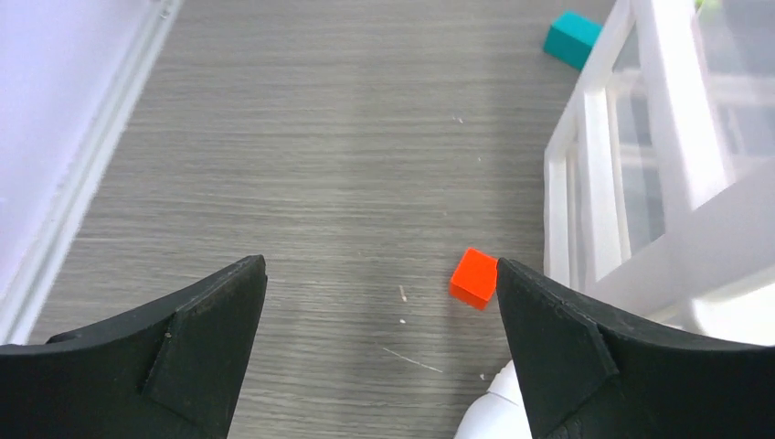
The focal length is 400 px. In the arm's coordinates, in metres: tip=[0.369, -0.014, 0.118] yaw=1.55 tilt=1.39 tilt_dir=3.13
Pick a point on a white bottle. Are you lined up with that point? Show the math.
White bottle: at (496, 416)
Spot straight below the gripper: (395, 335)
Gap right in the image ≈ 0.049 m
Gap up in the image ≈ -0.047 m
Image right, in the arm's axes = (cos(yaw), sin(yaw)) = (cos(1.55), sin(1.55)) = (0.021, 1.000)
Image up, in the arm's axes = (-sin(yaw), cos(yaw)) = (-1.000, 0.021)
Move = gap right · image right + gap up · image up = 0.049 · (0.021, 1.000) + (-0.047) · (-1.000, 0.021) = (0.048, 0.048) m
Goal = tip + move = (0.369, -0.014) + (0.048, 0.048) = (0.417, 0.034) m
Length of the move = √(0.048² + 0.048²) = 0.068 m
Lined up (within 0.02 m)? 0.068 ≥ 0.02, so no
